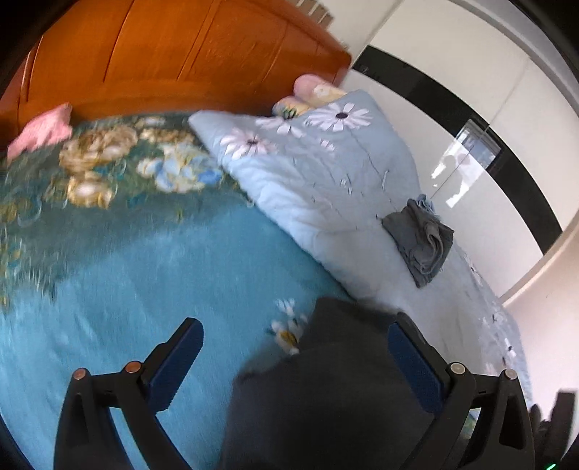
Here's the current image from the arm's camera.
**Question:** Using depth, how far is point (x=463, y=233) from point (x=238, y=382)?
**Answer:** Around 1.586m.

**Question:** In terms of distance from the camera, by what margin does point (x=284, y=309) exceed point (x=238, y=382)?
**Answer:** Around 0.103m.

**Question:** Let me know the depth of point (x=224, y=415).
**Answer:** Around 0.181m.

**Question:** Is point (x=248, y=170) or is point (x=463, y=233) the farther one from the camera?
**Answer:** Point (x=463, y=233).

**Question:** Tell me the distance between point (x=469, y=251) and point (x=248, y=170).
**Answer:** Around 1.540m.

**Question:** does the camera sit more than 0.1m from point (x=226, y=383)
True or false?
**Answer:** True.

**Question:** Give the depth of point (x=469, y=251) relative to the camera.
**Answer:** Around 1.185m.

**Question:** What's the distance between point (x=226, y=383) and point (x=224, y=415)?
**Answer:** Around 0.040m.

